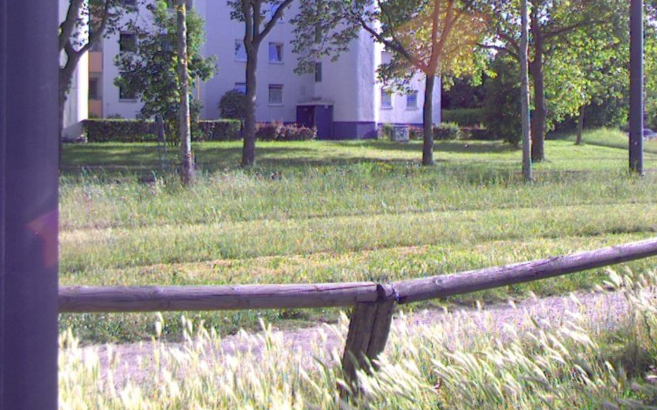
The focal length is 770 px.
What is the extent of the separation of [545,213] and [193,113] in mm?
34027

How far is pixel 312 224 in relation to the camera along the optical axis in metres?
10.3

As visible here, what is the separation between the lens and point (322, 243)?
8.87 m

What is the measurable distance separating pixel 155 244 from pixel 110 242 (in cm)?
48

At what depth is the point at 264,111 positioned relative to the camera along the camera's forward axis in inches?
2052

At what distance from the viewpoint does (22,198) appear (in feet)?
36.3

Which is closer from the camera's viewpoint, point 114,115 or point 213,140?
point 213,140

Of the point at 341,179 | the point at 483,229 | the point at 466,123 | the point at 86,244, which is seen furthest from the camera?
the point at 466,123

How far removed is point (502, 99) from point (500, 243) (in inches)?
1668

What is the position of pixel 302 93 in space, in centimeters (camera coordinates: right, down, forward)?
(-181, -755, 5380)

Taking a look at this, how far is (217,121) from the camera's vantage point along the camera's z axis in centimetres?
4427

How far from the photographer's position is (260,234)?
910 centimetres

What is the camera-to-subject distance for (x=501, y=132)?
5010 cm

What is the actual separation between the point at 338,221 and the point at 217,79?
135ft

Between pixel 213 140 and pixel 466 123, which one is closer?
pixel 213 140

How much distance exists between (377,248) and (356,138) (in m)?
35.2

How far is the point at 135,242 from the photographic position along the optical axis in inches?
327

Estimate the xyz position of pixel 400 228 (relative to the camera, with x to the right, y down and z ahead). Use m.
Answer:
(0.88, 0.27, 9.67)

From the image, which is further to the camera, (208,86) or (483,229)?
(208,86)

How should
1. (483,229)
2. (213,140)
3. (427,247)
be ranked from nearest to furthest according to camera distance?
1. (427,247)
2. (483,229)
3. (213,140)

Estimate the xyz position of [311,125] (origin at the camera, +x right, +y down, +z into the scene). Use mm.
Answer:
(-1027, -4840, 48297)

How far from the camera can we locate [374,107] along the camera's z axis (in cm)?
5785

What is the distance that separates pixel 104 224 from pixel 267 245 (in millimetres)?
2662
